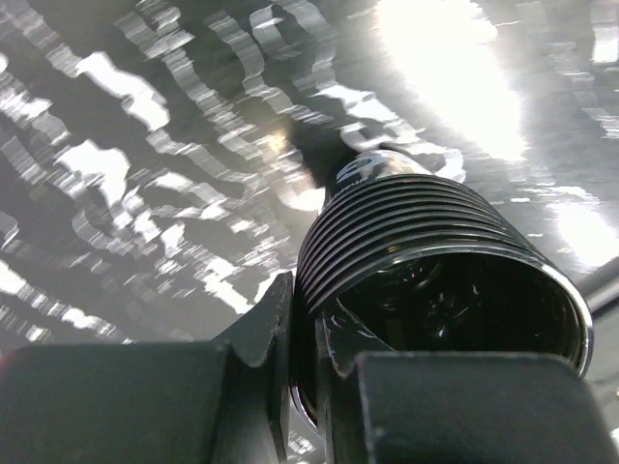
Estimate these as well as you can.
In camera coordinates, the lidless cup at (x=426, y=242) has a depth of 98 mm.
Along the camera's viewing axis, the spot at pixel (x=247, y=305) is 283 mm out.
Between the lidless cup at (x=426, y=242) and the spot at pixel (x=424, y=27), the distance is 154 mm.
Along the camera's viewing axis, the spot at pixel (x=436, y=50) is 203 mm out.
The direct distance between the spot at pixel (x=342, y=72) and the spot at pixel (x=247, y=305) works out to 174 mm.
Of the spot at pixel (x=525, y=206) and the spot at pixel (x=342, y=72), the shallower in depth is the spot at pixel (x=342, y=72).
